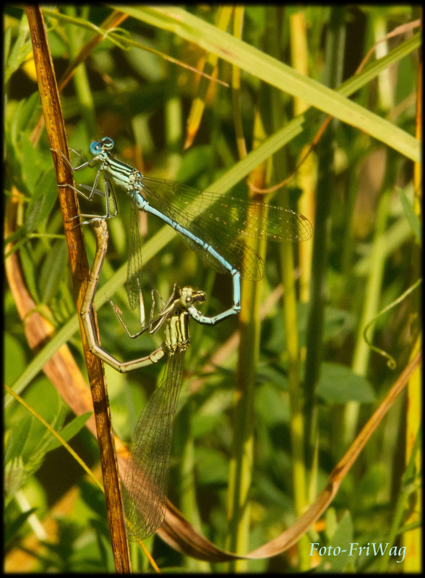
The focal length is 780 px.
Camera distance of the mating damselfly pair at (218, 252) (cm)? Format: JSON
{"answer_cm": 11.4}

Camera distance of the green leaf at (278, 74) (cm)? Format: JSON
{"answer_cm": 8.7}

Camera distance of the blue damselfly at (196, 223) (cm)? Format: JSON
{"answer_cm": 11.6}

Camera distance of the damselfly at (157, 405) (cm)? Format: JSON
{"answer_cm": 10.6}

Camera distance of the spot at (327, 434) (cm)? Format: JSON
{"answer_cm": 14.3}

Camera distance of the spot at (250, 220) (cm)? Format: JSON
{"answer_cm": 10.9}

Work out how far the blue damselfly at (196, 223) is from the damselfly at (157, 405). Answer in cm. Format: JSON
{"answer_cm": 2.8}

